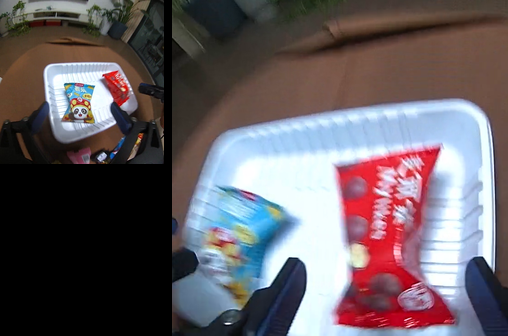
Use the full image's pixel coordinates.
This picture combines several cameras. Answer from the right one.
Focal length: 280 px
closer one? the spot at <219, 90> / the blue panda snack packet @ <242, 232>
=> Out of the spot at <219, 90> and the blue panda snack packet @ <242, 232>, closest to the camera is the blue panda snack packet @ <242, 232>.
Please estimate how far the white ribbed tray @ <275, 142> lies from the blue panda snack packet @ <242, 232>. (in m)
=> In the real scene, the white ribbed tray @ <275, 142> and the blue panda snack packet @ <242, 232> are separated by 0.099 meters, point to point.
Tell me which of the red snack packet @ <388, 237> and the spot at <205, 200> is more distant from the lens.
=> Of the red snack packet @ <388, 237> and the spot at <205, 200>, the one with the larger depth is the spot at <205, 200>.
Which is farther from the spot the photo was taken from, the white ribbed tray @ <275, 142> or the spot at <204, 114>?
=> Between the white ribbed tray @ <275, 142> and the spot at <204, 114>, the more distant from the lens is the spot at <204, 114>.
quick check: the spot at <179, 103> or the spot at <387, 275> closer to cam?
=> Between the spot at <179, 103> and the spot at <387, 275>, the one that comes first in depth is the spot at <387, 275>.
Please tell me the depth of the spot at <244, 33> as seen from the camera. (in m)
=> The spot at <244, 33> sits 2.042 meters from the camera.
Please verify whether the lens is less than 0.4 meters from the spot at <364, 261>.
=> Yes
